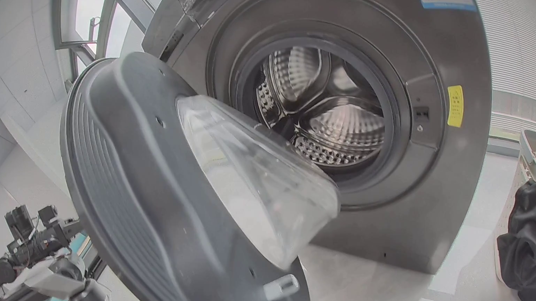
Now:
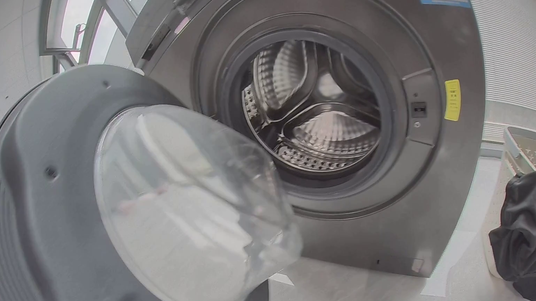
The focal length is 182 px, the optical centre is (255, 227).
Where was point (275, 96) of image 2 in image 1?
[291, 88]
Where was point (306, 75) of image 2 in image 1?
[320, 68]
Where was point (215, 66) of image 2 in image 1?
[228, 69]
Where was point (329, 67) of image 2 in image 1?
[343, 61]
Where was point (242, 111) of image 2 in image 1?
[257, 107]
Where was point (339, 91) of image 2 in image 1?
[353, 86]
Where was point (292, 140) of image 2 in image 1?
[309, 131]
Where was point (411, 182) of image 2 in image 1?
[415, 182]
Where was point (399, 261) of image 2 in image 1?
[406, 256]
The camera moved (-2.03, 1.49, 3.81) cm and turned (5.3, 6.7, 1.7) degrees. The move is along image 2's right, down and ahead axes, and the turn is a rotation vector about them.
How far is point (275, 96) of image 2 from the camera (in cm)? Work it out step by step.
Match in image 1: (291, 88)
Lens distortion: too large to triangulate
Depth ≈ 51.3 cm
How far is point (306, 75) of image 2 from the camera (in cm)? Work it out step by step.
Match in image 1: (320, 68)
Lens distortion: too large to triangulate
Depth ≈ 40.5 cm
